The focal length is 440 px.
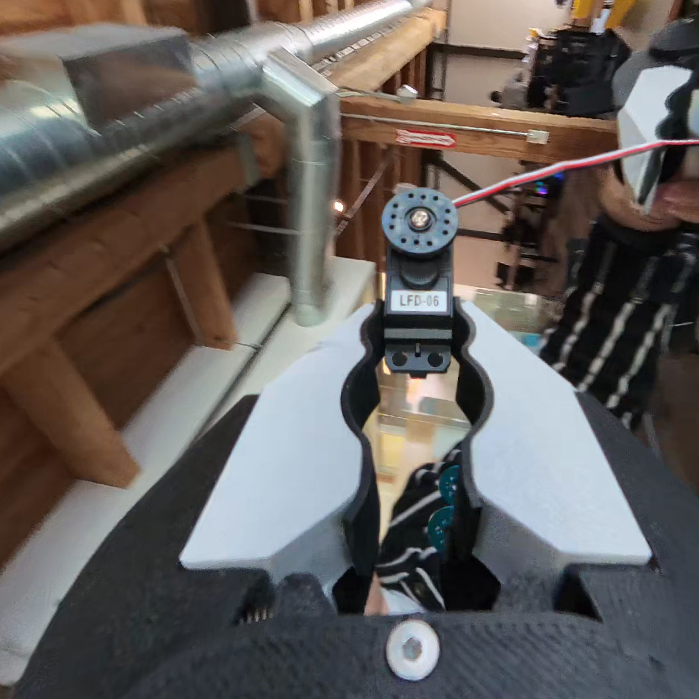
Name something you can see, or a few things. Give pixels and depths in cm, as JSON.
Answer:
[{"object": "silver duct", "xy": [63, 143], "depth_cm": 160.9}, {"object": "round horn", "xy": [419, 219], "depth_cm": 12.0}, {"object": "black servo", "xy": [417, 269], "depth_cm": 12.3}]

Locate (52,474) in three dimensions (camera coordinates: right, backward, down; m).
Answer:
(-1.547, -2.716, 0.669)

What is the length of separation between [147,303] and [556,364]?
10.006ft

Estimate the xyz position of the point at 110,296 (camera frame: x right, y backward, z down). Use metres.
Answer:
(-1.026, -2.188, -0.237)

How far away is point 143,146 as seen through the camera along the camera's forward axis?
1933 millimetres

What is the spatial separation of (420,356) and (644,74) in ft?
0.697

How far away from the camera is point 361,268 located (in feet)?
14.529

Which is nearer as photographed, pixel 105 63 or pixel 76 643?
pixel 76 643

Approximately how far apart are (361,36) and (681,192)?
16.323 ft

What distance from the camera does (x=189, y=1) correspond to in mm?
3022

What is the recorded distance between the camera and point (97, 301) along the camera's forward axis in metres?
2.120

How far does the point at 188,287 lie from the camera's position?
10.871 feet

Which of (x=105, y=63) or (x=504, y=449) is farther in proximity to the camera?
(x=105, y=63)

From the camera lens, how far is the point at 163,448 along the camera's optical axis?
9.868ft

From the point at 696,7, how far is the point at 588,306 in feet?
0.917

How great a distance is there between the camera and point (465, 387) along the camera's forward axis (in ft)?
0.332

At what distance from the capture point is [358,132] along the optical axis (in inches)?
138.32
